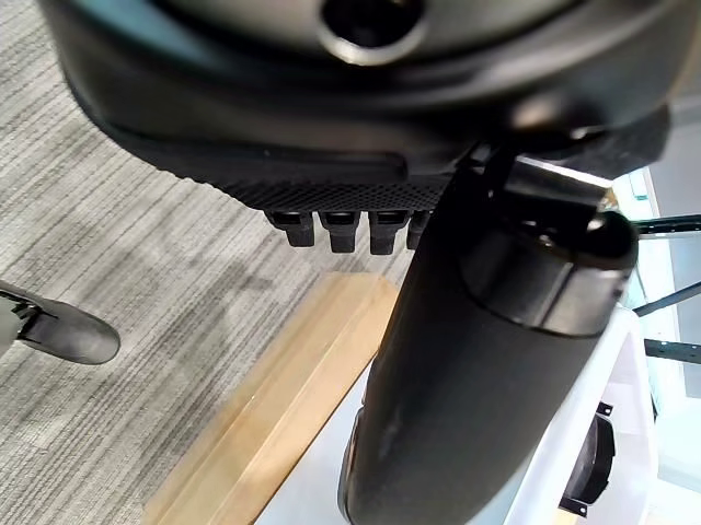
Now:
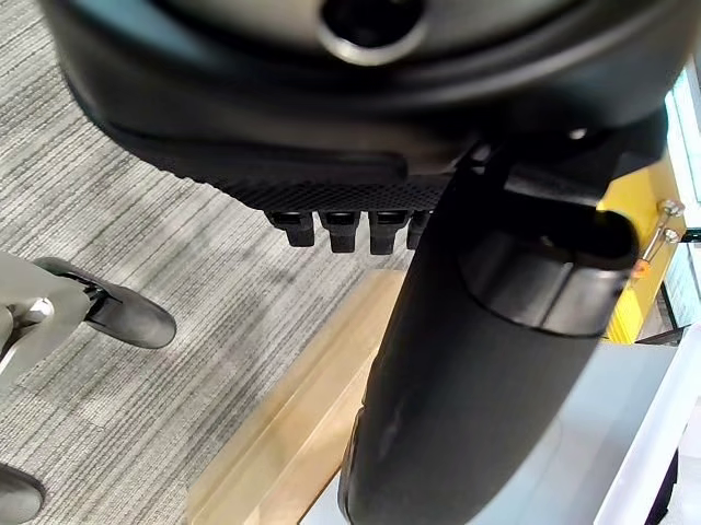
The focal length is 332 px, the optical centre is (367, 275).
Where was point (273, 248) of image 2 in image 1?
[222, 255]
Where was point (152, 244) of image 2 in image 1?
[90, 255]
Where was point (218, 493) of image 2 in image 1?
[173, 508]
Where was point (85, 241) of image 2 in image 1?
[16, 255]
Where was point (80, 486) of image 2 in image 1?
[26, 512]
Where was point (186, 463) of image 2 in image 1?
[140, 480]
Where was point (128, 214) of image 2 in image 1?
[61, 226]
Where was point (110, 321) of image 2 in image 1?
[45, 338]
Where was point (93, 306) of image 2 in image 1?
[26, 324]
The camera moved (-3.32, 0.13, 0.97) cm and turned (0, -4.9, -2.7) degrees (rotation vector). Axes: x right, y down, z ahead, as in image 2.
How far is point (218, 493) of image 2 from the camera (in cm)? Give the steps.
Same point in image 1: (173, 508)
Lens distortion: small
Corrected for the turn = (173, 508) rotated by (0, 4.9, 2.7) degrees = (199, 489)
Parallax in x = 199 - 218 = -19 px
Pixels from centre = 199 - 367 = -168 px
Depth = (focal length · move right - pixels from centre · move ahead) / parallax = (332 · (-3.32) - (-168) · 0.97) / (-19) = (-1102.24 - (-162.96)) / (-19) = -939.28 / (-19) = 49.4 cm
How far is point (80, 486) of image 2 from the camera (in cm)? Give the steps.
Same point in image 1: (26, 512)
Lens distortion: too large to triangulate
Estimated depth ≈ 48.6 cm
